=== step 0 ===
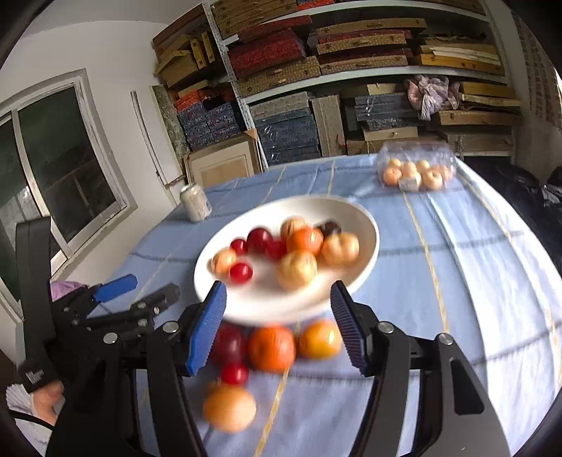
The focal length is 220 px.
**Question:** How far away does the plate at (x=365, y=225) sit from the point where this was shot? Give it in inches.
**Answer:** 10.8in

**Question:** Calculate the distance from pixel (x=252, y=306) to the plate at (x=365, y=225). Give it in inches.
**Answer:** 7.1in

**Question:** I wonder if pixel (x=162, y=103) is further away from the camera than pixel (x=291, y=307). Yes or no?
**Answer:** yes

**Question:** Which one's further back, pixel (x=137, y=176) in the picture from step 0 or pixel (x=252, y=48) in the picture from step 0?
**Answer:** pixel (x=137, y=176) in the picture from step 0

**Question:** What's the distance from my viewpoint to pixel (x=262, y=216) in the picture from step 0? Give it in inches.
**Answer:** 15.4in

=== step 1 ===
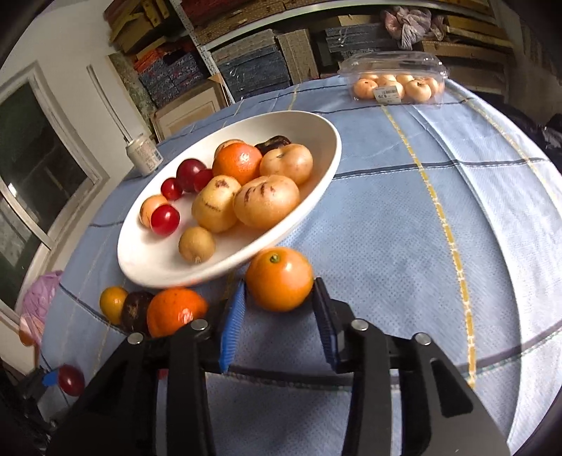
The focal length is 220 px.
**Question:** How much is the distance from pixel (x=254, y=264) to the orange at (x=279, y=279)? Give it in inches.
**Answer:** 0.7in

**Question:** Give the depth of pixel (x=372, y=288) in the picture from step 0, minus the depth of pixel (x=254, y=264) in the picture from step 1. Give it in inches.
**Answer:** 4.4in

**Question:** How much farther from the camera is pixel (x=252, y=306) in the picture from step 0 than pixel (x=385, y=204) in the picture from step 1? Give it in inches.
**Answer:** 3.7in

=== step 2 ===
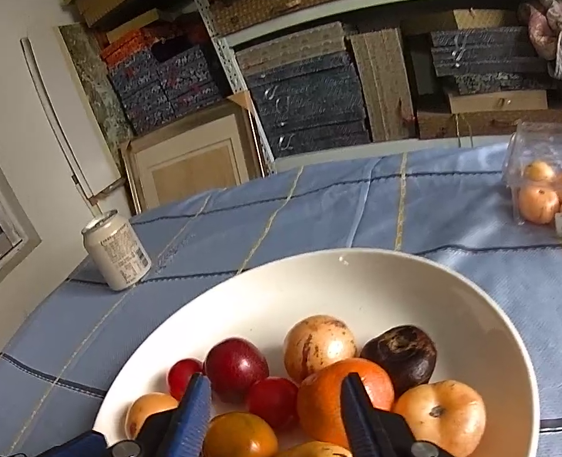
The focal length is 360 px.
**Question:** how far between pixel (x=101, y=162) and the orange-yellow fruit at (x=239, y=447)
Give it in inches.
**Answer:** 62.1in

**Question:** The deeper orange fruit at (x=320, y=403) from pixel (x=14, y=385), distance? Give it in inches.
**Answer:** 14.9in

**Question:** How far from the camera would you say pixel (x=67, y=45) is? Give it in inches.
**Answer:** 49.8in

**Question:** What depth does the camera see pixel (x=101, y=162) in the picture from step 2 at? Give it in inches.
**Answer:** 57.3in

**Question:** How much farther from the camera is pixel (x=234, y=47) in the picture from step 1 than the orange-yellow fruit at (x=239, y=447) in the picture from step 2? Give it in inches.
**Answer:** 30.0in

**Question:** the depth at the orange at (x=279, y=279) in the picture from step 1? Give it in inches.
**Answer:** 4.1in

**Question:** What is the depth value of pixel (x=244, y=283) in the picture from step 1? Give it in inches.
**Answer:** 4.6in

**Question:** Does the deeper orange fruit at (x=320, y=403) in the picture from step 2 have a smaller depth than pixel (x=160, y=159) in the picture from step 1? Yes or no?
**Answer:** yes

